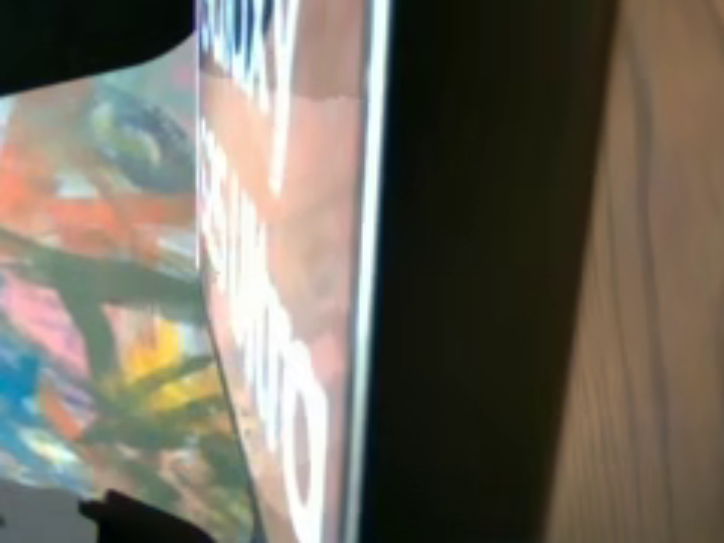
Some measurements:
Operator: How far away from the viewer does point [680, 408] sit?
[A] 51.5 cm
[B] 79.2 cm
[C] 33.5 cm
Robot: C
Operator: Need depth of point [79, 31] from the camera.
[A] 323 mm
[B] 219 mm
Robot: B
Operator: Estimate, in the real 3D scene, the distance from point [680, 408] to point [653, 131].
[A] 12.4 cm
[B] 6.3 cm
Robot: A
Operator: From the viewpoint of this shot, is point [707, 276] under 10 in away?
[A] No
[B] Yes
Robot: A
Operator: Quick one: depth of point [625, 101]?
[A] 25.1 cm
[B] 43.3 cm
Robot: B
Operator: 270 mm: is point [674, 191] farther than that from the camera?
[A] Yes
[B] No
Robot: A
